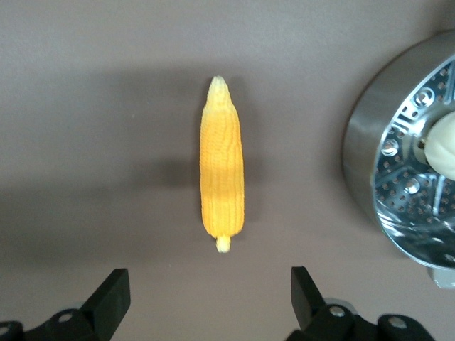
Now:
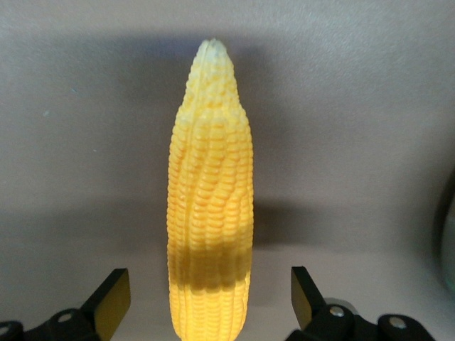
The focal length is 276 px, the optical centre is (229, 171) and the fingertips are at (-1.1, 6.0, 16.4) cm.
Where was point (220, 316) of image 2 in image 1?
[230, 211]
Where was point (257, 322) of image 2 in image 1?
[251, 233]
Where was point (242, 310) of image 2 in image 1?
[241, 212]
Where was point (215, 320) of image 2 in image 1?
[227, 213]
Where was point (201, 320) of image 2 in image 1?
[220, 215]
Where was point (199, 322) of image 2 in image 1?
[219, 216]
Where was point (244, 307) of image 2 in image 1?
[242, 211]
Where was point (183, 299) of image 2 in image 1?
[210, 203]
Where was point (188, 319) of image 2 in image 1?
[214, 214]
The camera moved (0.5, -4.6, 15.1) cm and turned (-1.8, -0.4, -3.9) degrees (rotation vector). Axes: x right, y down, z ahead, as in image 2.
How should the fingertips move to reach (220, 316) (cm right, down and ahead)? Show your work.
Match in image 1: (230, 211)
Lens distortion: small
Without the rotation = (230, 211) rotated by (1.8, 0.4, 3.9) degrees = (229, 202)
Disparity in y = 202 − 316 = -114 px
Pixels from centre = 202 − 171 = 31 px
Depth = (focal length × move down − pixels from centre × move ahead) ÷ disparity = (276 × (-4.6) − 31 × 15.1) ÷ (-114) = (-1269.6 − 468.1) ÷ (-114) = -1737.7 ÷ (-114) = 15.2 cm
Right of the camera = (x − centre x) × depth ÷ focal length = (220 − 229) × 15.2 ÷ 276 = -0.5 cm
Down from the camera = (y − centre y) × depth ÷ focal length = (316 − 171) × 15.2 ÷ 276 = 8.0 cm
Offset = (right, down, depth) − fingertips = (-0.5, 8.0, 15.2) − (-1.1, 6.0, 16.4) = (0.6, 2.0, -1.2) cm
Between the fingers? no
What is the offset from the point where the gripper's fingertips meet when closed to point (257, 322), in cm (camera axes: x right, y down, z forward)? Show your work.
Match in image 1: (251, 233)
Lens distortion: small
Without the rotation = (251, 233) rotated by (1.8, 0.4, 3.9) degrees = (249, 225)
Disparity in y = 225 − 322 = -97 px
Pixels from centre = 225 − 171 = 54 px
Depth = (focal length × move down − pixels from centre × move ahead) ÷ disparity = (276 × (-4.6) − 54 × 15.1) ÷ (-97) = (-1269.6 − 815.4) ÷ (-97) = -2085 ÷ (-97) = 21.5 cm
Right of the camera = (x − centre x) × depth ÷ focal length = (257 − 229) × 21.5 ÷ 276 = 2.2 cm
Down from the camera = (y − centre y) × depth ÷ focal length = (322 − 171) × 21.5 ÷ 276 = 11.8 cm
Offset = (right, down, depth) − fingertips = (2.2, 11.8, 21.5) − (-1.1, 6.0, 16.4) = (3.3, 5.8, 5.1) cm
Between the fingers? no
